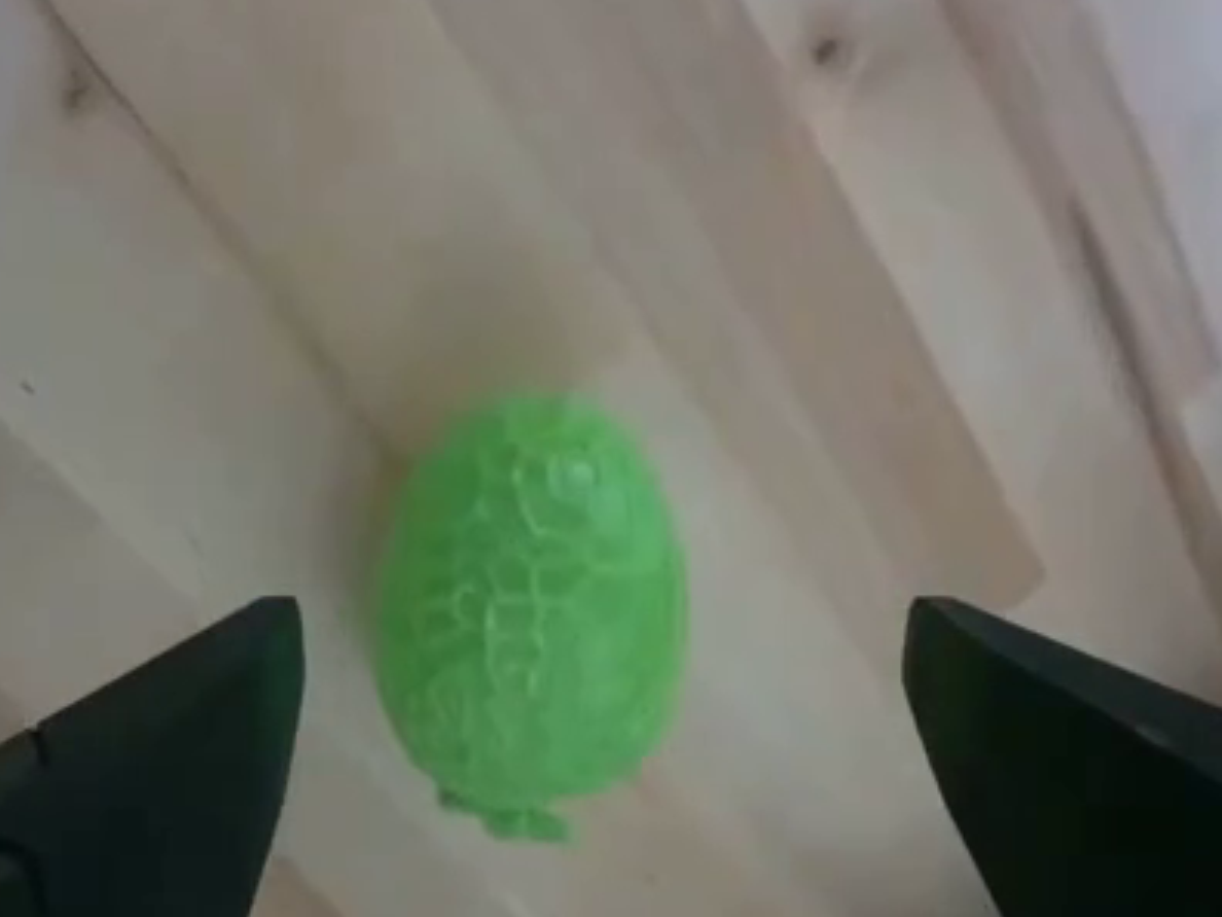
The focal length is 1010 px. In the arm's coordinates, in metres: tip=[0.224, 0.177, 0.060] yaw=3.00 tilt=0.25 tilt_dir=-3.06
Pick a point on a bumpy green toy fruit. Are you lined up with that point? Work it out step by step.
Bumpy green toy fruit: at (532, 569)
Spot straight below the gripper: (553, 530)
Offset right in the picture ≈ -0.003 m
Offset up in the picture ≈ -0.005 m
Picture right, in the arm's axes = (cos(yaw), sin(yaw)) = (cos(3.00), sin(3.00)) = (-0.990, 0.141)
Picture up, in the arm's axes = (-sin(yaw), cos(yaw)) = (-0.141, -0.990)
Move = offset right × picture right + offset up × picture up = -0.003 × (-0.990, 0.141) + (-0.005) × (-0.141, -0.990) = (0.004, 0.005) m
Target = tip + move = (0.224, 0.177) + (0.004, 0.005) = (0.228, 0.182) m
Length of the move = √(0.004² + 0.005²) = 0.006 m
Lined up (within 0.02 m)? 0.006 < 0.02, so yes
